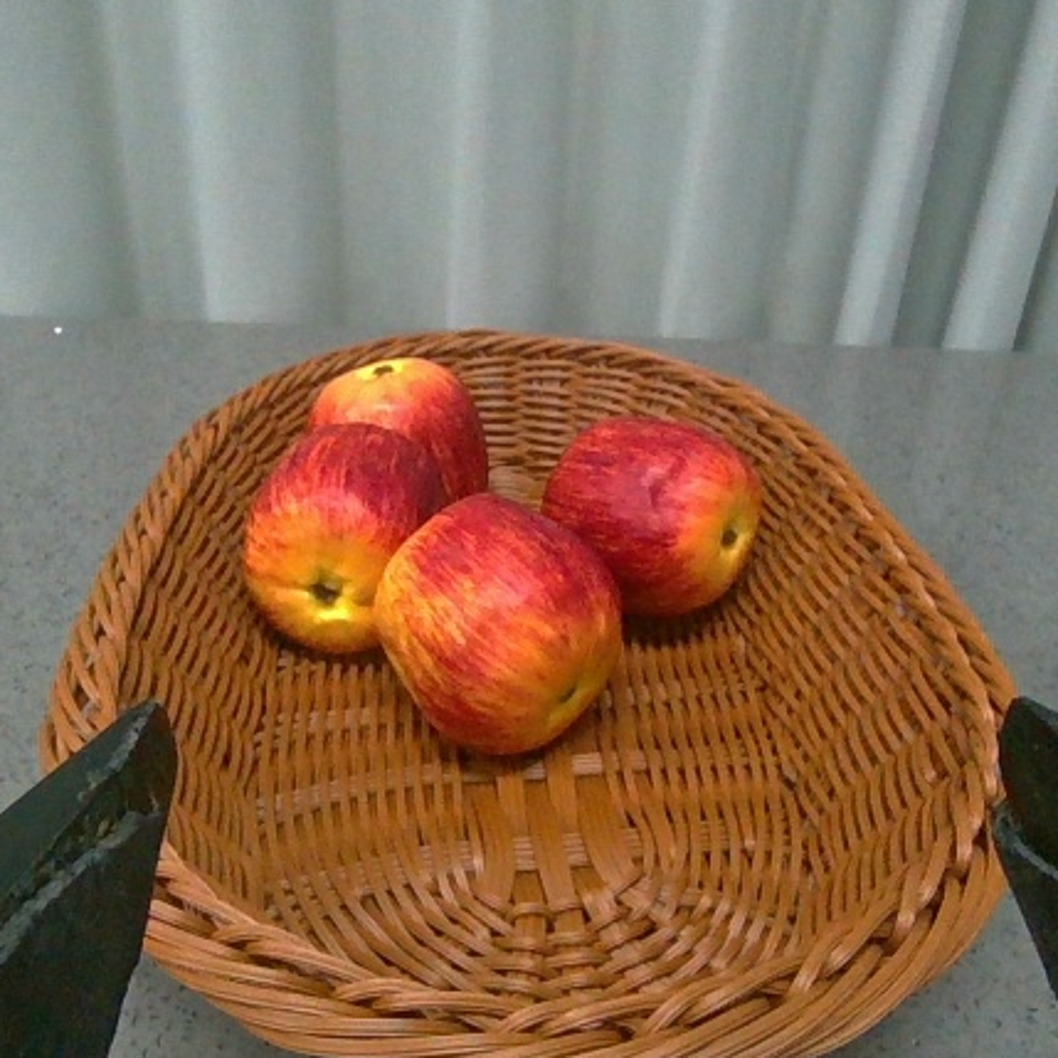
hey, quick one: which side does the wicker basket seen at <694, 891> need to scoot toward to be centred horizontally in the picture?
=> left
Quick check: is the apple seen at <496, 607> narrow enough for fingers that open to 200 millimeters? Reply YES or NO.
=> YES
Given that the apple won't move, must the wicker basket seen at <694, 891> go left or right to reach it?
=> left
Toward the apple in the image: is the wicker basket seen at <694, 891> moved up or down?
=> up
